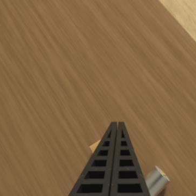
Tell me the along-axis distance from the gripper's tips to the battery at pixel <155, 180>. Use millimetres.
~63 mm

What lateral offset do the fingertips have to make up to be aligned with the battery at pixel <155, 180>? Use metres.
0.037 m to the right

